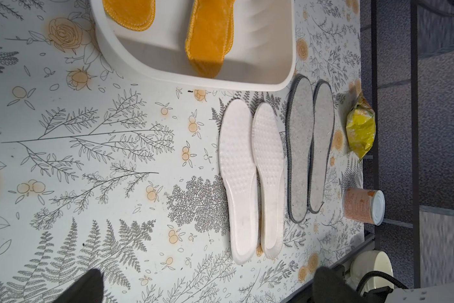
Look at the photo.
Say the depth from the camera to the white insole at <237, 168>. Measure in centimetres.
Around 31.8 centimetres.
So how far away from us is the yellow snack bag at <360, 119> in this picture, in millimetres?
486 millimetres from the camera.
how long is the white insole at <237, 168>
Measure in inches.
Looks like 8.9 inches.
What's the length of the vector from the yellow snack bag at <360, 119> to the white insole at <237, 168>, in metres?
roughly 0.354 metres
